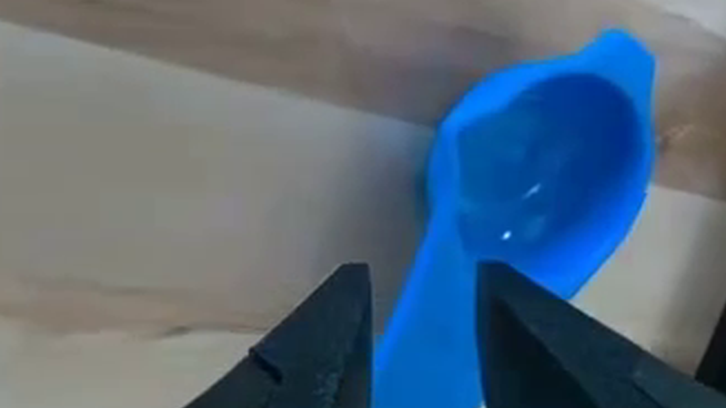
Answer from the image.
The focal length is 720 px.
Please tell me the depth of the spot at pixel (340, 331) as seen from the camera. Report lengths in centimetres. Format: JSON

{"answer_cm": 8.0}

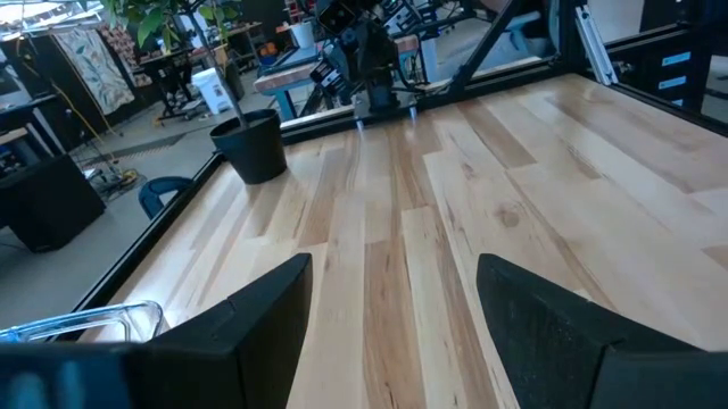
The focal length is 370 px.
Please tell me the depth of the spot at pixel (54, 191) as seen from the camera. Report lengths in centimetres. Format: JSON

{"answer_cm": 270.3}

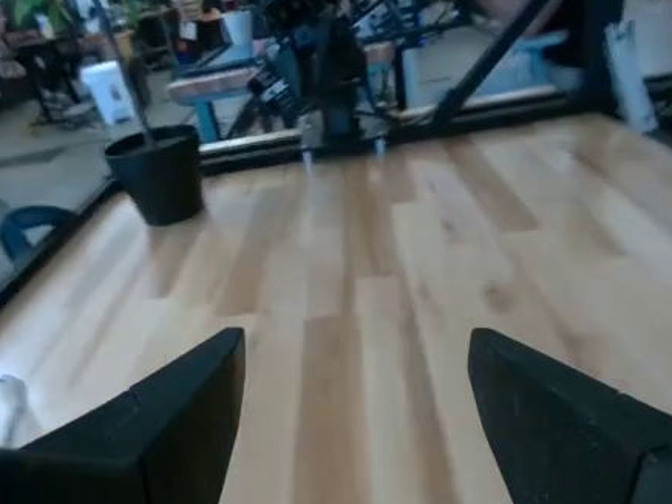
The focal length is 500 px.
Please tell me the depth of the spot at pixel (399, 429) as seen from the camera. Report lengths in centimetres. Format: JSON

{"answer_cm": 29.4}

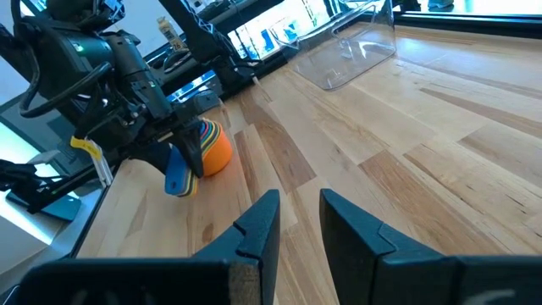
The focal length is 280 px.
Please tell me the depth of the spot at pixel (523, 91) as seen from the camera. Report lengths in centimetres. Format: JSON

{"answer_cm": 28.4}

